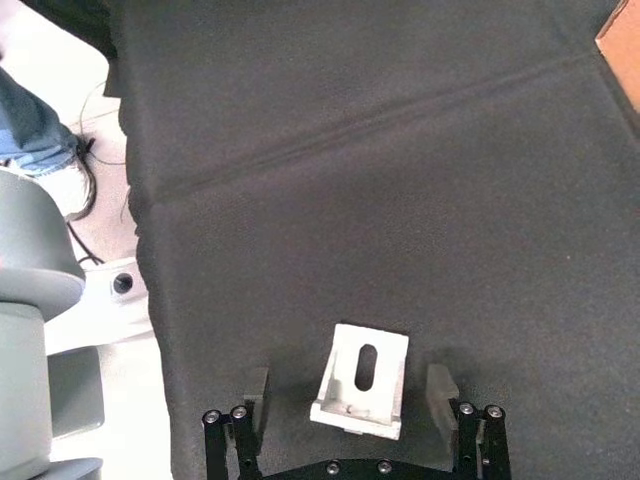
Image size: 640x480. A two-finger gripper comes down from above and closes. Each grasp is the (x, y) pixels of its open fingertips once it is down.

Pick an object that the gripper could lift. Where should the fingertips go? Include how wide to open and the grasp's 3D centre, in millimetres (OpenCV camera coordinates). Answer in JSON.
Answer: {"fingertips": [[304, 361], [427, 387]], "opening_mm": 58, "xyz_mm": [21, 63, 186]}

